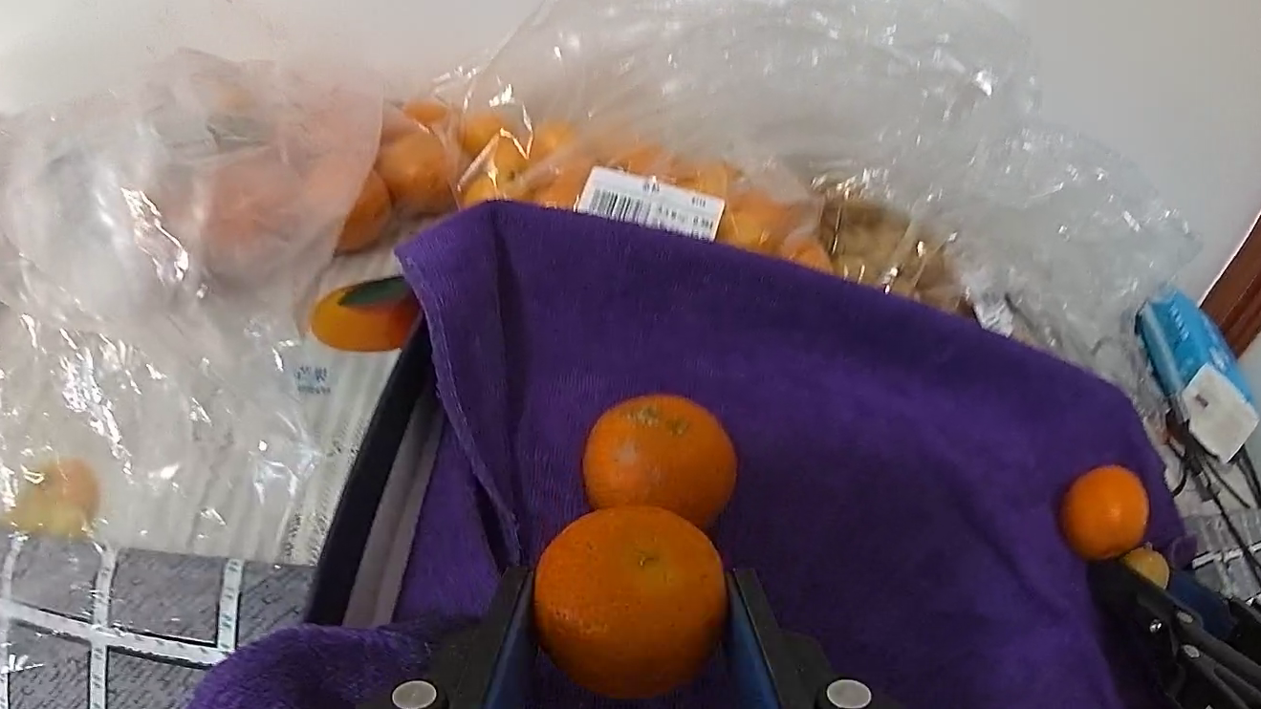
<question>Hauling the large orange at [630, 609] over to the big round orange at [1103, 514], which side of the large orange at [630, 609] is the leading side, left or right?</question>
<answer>right</answer>
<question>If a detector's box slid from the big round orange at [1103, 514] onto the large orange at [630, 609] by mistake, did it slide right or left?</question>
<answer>left</answer>
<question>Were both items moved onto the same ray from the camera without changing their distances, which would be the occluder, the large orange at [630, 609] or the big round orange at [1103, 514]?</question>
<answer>the large orange</answer>
